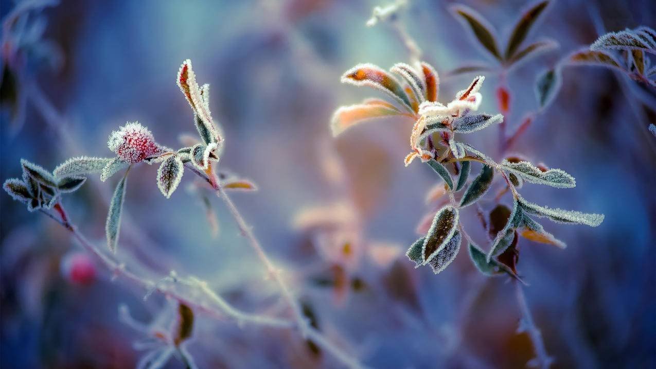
**Question:** Can you estimate how long the frost-covered leaf at pixel [561, 214] is? Use mm.
**Answer:** 22 millimetres

**Question:** Range to the slender branch at pixel [532, 330]? Use mm.
**Answer:** 178 millimetres

**Question:** how wide the frosted plant stem at pixel [265, 261] is? Use mm.
**Answer:** 2 millimetres

**Question:** Which is farther from the spot the photo was taken from, the frosted plant stem at pixel [265, 261] or the frost-covered leaf at pixel [561, 214]?
**Answer:** The frosted plant stem

